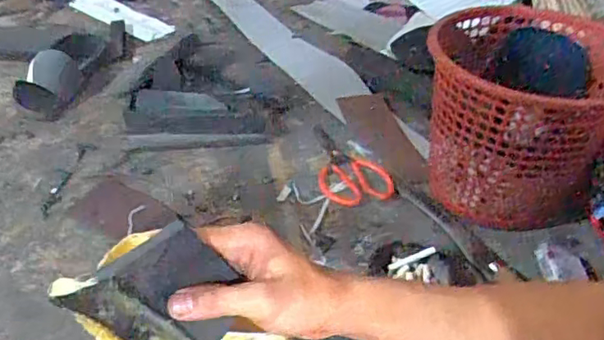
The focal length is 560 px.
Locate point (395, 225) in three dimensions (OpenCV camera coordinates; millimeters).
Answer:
(126, 76, 786)

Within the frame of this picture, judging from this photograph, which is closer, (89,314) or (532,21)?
(89,314)

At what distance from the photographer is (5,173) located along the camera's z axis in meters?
0.807

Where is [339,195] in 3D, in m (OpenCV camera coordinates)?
(0.053, 0.039, 0.842)

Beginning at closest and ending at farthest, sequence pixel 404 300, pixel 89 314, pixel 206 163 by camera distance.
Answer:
pixel 89 314
pixel 404 300
pixel 206 163

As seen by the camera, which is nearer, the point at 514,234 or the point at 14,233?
the point at 14,233

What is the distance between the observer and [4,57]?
1.148 m

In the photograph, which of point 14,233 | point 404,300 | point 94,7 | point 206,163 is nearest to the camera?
point 404,300

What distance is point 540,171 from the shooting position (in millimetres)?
805

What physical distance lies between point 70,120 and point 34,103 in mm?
85

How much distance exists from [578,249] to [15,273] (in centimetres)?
76.6

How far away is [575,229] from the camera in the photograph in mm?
828

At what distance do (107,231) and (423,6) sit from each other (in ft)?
3.159

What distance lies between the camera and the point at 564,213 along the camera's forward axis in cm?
82.5

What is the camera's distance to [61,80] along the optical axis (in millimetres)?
924

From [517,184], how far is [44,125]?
743 mm

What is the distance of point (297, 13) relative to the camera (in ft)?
4.377

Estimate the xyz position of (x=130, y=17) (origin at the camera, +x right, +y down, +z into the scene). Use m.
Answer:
(-0.395, -0.351, 1.246)

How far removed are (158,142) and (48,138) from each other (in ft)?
0.602

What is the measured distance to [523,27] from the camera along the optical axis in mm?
865

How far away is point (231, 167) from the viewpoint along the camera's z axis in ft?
2.893

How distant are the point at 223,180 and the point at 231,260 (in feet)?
1.658
